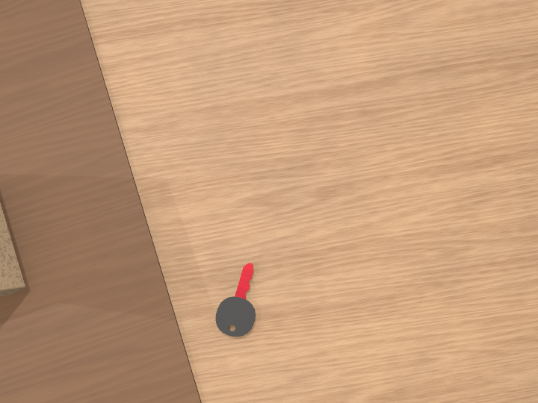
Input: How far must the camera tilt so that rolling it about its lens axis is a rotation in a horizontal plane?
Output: 11°
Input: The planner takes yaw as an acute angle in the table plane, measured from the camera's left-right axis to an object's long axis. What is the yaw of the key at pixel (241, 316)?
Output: 74°
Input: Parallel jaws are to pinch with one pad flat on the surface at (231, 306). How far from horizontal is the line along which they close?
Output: 90°
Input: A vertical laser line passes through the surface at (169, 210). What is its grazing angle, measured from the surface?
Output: 90°
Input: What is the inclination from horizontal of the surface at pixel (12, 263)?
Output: 65°
